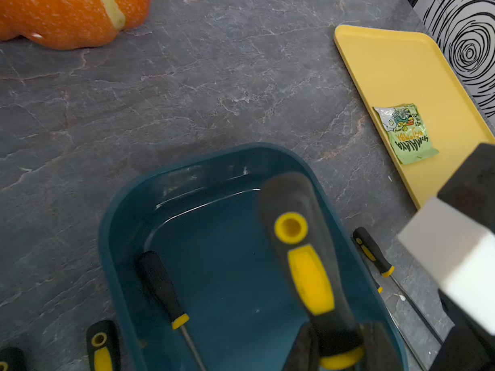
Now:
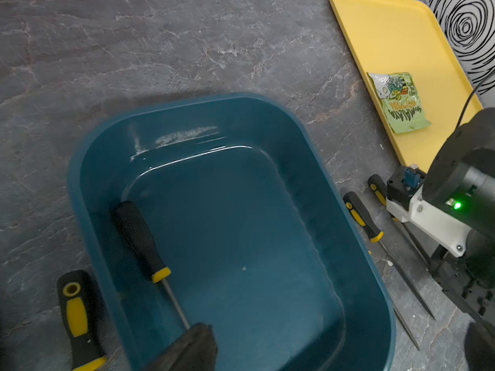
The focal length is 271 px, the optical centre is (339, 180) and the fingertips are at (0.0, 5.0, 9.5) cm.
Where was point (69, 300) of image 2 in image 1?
[96, 350]
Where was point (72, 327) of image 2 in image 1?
out of view
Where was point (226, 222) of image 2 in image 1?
[240, 264]
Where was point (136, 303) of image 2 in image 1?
[156, 351]
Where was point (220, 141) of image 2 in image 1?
[234, 185]
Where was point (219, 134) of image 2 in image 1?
[234, 179]
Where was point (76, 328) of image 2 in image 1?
out of view
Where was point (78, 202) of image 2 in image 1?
[107, 257]
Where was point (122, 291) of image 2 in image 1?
[143, 339]
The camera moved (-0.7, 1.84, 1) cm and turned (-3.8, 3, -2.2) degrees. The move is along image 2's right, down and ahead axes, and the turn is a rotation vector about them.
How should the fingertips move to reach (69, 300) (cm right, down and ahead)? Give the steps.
In image 1: (96, 350)
Lens distortion: small, but non-square pixels can throw off triangulation
Estimated depth ~ 17.5 cm
Right of the camera ~ -17.5 cm
Down from the camera ~ 7.3 cm
Offset = (right, down, depth) - fingertips = (-17.5, 7.3, 17.5) - (0.0, 5.0, 9.5) = (-17.5, 2.3, 8.0) cm
Between the fingers? no
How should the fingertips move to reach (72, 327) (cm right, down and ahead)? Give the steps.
In image 1: out of view, so can't triangulate
Estimated depth ~ 17.2 cm
Right of the camera ~ -17.0 cm
Down from the camera ~ 8.7 cm
Offset = (right, down, depth) - fingertips = (-17.0, 8.7, 17.2) - (0.0, 5.0, 9.5) = (-17.0, 3.7, 7.7) cm
Between the fingers? no
